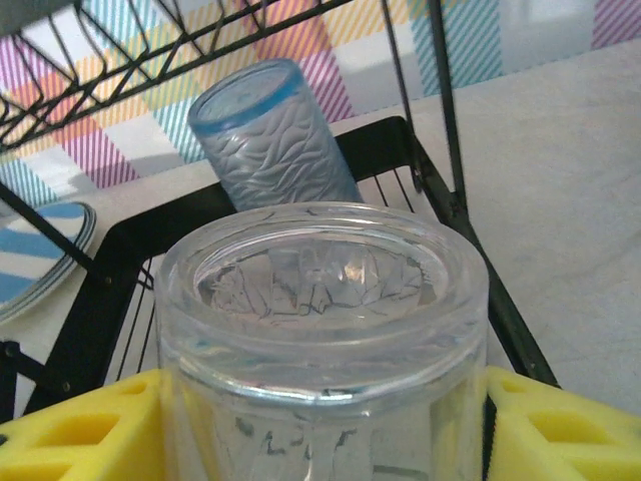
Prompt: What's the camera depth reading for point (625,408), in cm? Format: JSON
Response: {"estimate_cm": 19.1}

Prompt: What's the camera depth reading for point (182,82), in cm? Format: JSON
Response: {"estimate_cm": 49.7}

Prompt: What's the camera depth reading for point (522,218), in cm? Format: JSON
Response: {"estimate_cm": 28.9}

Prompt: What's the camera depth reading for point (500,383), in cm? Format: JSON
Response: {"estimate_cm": 8.0}

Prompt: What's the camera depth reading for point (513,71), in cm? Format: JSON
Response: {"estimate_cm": 44.2}

